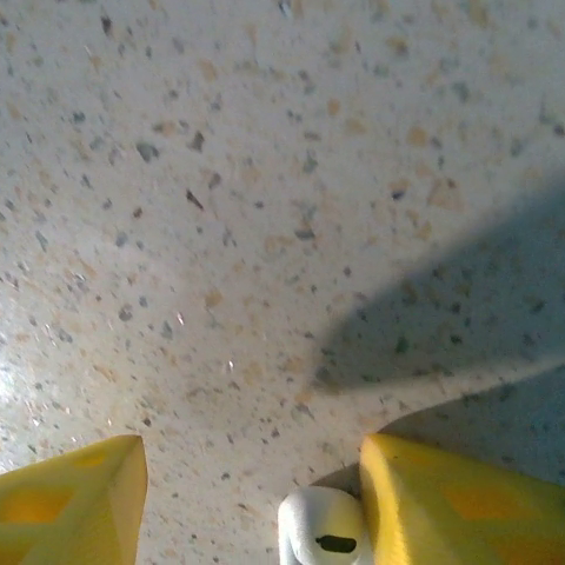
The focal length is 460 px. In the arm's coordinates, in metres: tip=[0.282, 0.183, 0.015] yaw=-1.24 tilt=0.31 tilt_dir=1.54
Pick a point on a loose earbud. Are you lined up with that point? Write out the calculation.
Loose earbud: at (320, 532)
Going straight down, the gripper lands at: (260, 438)
Gap right in the image ~ 0.015 m
Gap up in the image ~ -0.012 m
Image right, in the arm's axes = (cos(yaw), sin(yaw)) = (cos(-1.24), sin(-1.24)) = (0.325, -0.946)
Image up, in the arm's axes = (-sin(yaw), cos(yaw)) = (0.946, 0.325)
Move = gap right * image right + gap up * image up = 0.015 * (0.325, -0.946) + (-0.012) * (0.946, 0.325) = (-0.006, -0.018) m
New position = tip + move = (0.282, 0.183) + (-0.006, -0.018) = (0.276, 0.165) m
Distance to move = sqrt((-0.006)**2 + (-0.018)**2) = 0.019 m
Lined up (within 0.02 m)? 0.019 < 0.02, so yes
